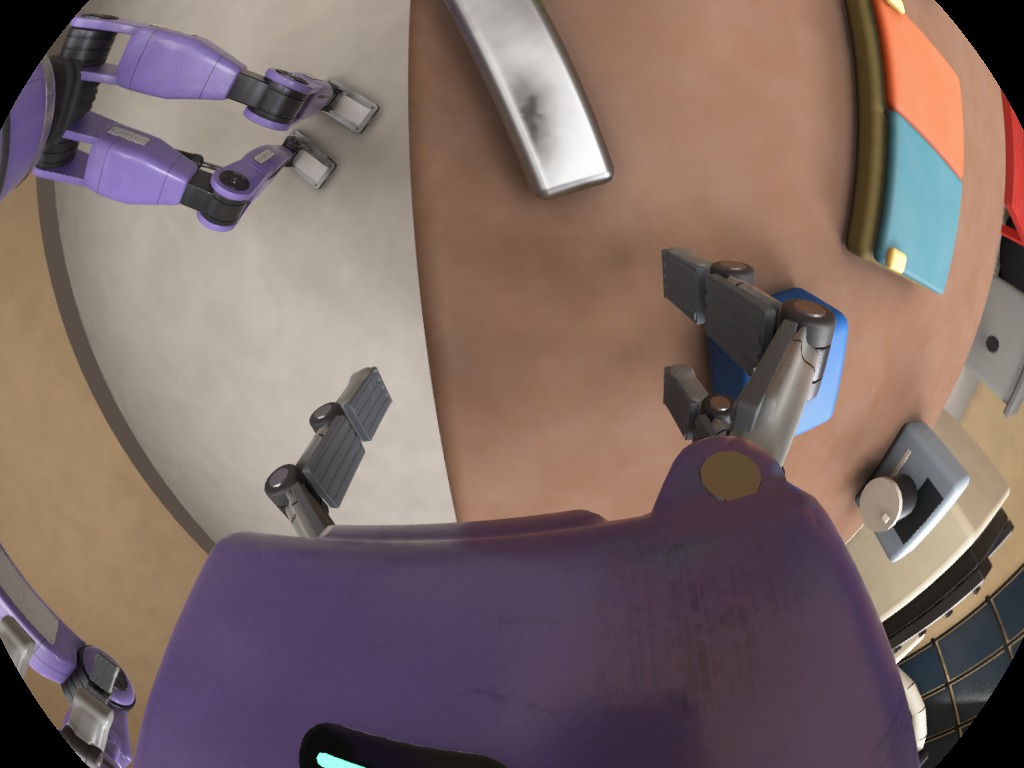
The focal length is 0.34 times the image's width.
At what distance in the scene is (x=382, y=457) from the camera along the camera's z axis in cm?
137.5

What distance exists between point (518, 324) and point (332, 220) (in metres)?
0.977

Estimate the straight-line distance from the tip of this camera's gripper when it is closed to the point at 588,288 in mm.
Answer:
56

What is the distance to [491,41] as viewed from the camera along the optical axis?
0.279ft

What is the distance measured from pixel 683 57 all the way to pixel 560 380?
19.3cm

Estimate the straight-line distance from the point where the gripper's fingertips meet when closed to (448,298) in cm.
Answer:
5.6

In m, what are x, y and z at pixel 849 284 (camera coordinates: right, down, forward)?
(0.234, -0.069, 0.149)

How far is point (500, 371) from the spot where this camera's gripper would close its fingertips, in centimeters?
5.1

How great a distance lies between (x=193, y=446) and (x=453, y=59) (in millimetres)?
2438

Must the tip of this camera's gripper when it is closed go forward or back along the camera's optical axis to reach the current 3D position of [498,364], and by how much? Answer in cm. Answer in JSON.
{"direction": "forward", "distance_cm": 4.8}

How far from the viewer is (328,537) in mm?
43

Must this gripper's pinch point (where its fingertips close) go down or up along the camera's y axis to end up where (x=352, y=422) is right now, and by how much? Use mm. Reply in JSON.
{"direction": "down", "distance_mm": 27}

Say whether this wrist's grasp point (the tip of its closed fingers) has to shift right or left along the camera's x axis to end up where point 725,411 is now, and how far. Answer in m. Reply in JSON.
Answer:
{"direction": "right", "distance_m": 0.077}

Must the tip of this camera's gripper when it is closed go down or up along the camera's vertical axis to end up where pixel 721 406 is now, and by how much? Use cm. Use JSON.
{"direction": "down", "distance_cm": 2.0}

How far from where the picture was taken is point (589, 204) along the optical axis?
0.145m

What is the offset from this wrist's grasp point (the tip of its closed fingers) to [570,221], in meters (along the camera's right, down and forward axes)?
(0.025, -0.066, 0.003)

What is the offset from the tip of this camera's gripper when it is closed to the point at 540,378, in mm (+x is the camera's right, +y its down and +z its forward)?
(14, 8, 52)

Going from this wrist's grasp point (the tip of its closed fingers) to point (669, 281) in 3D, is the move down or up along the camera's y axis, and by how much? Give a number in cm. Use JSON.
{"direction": "up", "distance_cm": 2.8}

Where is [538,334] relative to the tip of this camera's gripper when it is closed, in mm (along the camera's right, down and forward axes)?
(11, -15, 37)

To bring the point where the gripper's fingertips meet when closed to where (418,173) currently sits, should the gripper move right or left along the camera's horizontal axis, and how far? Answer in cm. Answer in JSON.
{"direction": "left", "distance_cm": 4.8}
